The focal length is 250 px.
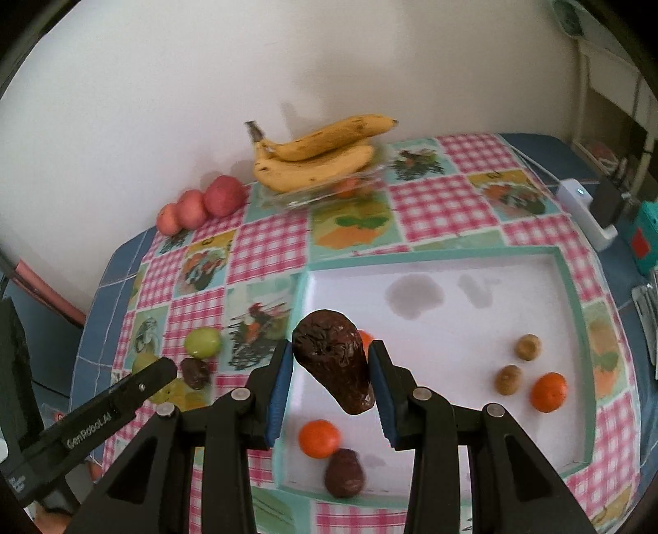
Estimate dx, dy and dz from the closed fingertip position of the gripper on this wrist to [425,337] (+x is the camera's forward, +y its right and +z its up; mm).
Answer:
(93, 91, -16)

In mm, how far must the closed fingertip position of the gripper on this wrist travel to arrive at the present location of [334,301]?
143

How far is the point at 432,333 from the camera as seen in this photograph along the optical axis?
0.222 meters

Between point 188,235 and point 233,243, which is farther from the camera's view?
point 188,235

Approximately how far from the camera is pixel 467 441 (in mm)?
62

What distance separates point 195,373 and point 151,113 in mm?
494

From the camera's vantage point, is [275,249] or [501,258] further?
[275,249]

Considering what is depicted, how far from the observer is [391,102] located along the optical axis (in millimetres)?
348

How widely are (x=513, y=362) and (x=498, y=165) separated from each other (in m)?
0.316

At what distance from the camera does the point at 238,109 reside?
356mm

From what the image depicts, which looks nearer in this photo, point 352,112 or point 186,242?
point 352,112

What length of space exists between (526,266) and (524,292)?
3.3 cm

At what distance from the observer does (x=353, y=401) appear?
11.0 cm

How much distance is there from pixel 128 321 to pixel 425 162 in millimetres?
625

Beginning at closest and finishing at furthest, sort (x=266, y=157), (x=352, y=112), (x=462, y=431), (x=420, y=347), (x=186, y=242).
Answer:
(x=462, y=431)
(x=420, y=347)
(x=266, y=157)
(x=352, y=112)
(x=186, y=242)

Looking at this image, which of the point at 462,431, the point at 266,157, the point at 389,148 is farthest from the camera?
the point at 389,148

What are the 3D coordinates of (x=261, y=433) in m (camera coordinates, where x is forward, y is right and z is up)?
(0.062, -0.019, -0.044)

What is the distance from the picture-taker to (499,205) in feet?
0.865

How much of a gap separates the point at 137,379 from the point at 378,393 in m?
0.152

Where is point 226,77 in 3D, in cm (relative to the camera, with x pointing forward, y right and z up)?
(30.1, -17.5, 35.4)

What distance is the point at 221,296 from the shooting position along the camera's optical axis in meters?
0.331

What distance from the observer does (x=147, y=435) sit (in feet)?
0.165

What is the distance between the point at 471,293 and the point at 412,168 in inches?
9.26

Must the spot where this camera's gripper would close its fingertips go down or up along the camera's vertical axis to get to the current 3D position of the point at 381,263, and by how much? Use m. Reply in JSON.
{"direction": "up", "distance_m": 0.056}

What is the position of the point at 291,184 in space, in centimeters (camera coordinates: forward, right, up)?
(31.4, -4.8, 12.9)

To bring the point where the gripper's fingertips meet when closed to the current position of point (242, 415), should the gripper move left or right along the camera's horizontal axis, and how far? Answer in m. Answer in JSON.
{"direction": "left", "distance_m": 0.028}

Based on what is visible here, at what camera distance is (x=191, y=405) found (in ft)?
0.844
